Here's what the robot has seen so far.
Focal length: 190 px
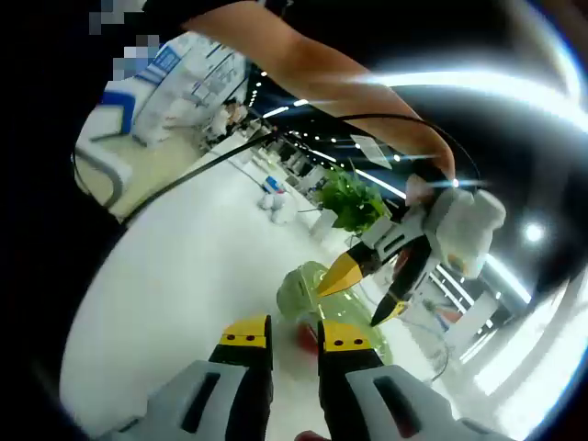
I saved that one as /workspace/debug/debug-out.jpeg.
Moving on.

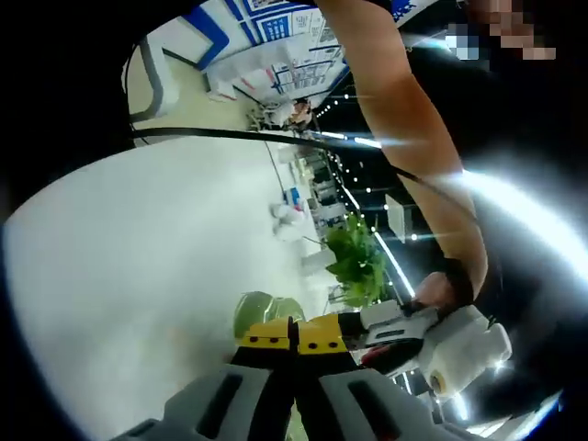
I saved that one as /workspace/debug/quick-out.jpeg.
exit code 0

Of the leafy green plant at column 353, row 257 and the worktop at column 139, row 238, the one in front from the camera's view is the worktop.
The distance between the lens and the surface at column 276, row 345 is eight centimetres.
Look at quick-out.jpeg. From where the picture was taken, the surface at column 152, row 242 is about twelve centimetres away.
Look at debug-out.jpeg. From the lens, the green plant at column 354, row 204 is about sixty-seven centimetres away.
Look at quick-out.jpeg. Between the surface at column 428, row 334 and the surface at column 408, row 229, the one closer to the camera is the surface at column 428, row 334.
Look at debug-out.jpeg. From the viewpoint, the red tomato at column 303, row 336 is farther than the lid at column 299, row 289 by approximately six centimetres.
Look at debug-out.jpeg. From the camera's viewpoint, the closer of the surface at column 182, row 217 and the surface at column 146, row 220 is the surface at column 146, row 220.
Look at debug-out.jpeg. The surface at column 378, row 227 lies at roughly eighteen centimetres from the camera.
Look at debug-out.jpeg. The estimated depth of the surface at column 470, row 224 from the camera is thirteen centimetres.
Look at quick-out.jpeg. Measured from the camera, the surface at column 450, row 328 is eleven centimetres away.
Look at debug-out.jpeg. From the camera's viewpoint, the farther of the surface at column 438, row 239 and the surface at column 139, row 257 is the surface at column 438, row 239.
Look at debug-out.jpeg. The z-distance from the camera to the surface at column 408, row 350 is fifty-five centimetres.
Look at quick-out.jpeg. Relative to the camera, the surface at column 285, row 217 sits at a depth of fifty-four centimetres.
